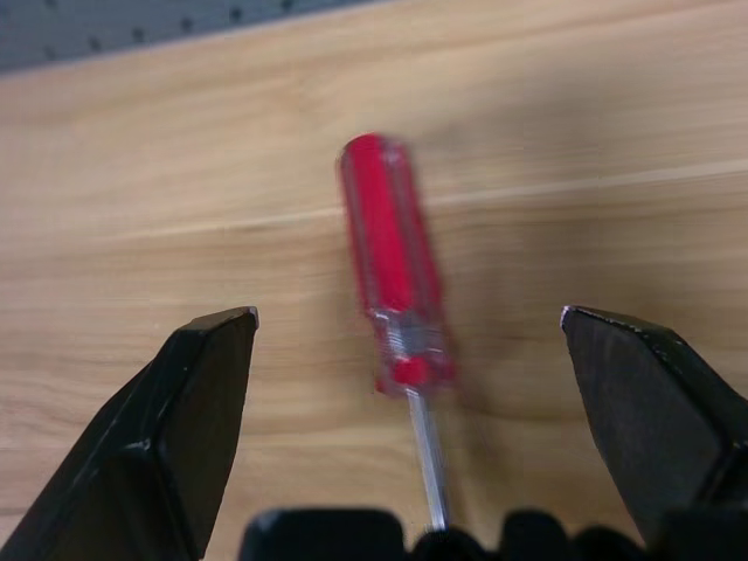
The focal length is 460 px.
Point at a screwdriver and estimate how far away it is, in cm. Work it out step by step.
Position in the image: (393, 262)
Opposite edges: (377, 336), (444, 324)
Size in pixels = √((444 - 377)² + (336 - 324)²) = 68 px
Real size ≈ 2.1 cm
Distance from the camera = focal length × real size / size in pixels = 460 × 2.1 / 68 = 14.2 cm
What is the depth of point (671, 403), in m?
0.067
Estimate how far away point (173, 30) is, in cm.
21.6
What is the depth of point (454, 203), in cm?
15.7
